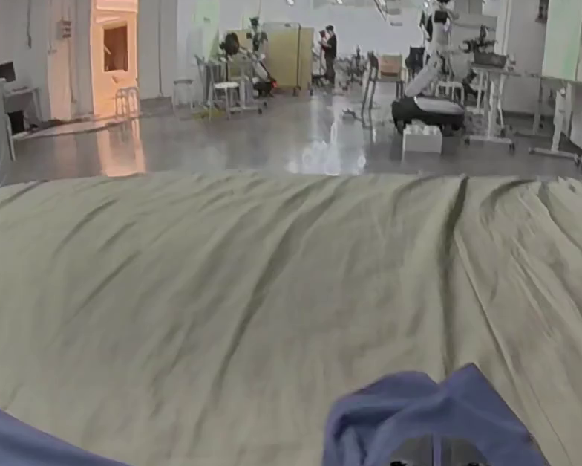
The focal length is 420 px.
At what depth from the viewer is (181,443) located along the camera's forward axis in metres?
0.30

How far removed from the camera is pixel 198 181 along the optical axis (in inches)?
37.18

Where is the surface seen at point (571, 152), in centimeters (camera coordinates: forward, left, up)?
(318.6, -249.2, 79.2)

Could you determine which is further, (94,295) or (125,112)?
(125,112)

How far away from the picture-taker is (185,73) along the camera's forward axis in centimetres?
674.3

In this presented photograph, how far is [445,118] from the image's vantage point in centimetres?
365.2

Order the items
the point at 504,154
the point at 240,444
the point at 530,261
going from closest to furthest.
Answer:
the point at 240,444, the point at 530,261, the point at 504,154

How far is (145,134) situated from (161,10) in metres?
2.71

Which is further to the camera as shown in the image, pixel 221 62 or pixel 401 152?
pixel 221 62

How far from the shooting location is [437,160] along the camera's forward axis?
119.47 inches

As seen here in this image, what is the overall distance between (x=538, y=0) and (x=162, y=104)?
5.93 metres

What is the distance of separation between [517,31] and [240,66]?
3991mm

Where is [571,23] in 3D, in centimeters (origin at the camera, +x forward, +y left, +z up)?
(282.1, -227.2, 193.4)

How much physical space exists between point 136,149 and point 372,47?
418.3 centimetres

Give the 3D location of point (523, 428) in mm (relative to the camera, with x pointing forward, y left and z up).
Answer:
(256, -165, -148)

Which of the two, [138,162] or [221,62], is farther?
[221,62]

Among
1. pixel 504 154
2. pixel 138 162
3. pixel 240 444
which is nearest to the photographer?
pixel 240 444

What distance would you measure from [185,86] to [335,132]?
11.505ft

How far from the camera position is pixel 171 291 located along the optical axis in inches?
19.88

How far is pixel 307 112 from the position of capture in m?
5.54

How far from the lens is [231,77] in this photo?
20.239 ft

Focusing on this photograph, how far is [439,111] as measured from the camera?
3.64 metres

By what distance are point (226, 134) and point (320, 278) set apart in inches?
170.15
